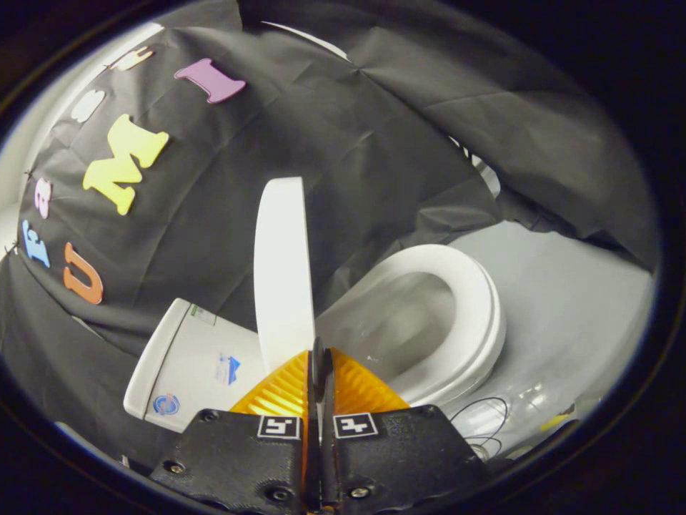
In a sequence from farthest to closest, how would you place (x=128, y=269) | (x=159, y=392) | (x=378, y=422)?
(x=128, y=269) → (x=159, y=392) → (x=378, y=422)

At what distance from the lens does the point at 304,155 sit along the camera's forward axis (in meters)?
0.808

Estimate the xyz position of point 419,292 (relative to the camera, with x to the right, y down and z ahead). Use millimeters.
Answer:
(157, 81, 445)

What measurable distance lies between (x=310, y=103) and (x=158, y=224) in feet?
2.668

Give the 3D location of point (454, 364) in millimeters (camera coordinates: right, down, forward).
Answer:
(150, 158, 244)

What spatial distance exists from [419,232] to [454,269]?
28.52 inches

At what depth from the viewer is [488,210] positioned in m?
0.879

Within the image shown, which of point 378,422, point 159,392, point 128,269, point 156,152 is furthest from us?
point 128,269

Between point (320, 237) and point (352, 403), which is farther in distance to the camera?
point (320, 237)

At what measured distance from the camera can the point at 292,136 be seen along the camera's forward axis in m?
0.752

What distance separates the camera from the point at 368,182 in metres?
0.924

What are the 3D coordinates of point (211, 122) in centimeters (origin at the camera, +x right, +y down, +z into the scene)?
(-46.6, -58.0, 59.7)

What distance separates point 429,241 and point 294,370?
1.047 m

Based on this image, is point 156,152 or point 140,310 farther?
point 140,310

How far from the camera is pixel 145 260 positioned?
27.95 inches

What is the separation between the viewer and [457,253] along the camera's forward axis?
38.3cm

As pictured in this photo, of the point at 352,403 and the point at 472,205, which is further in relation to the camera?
the point at 472,205

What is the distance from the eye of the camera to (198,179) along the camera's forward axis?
68.6 cm

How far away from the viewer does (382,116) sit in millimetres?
737

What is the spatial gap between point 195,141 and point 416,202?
3.161 ft

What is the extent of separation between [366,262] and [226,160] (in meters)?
0.798

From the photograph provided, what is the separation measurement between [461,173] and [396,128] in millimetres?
363

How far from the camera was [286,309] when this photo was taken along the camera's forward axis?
131 mm
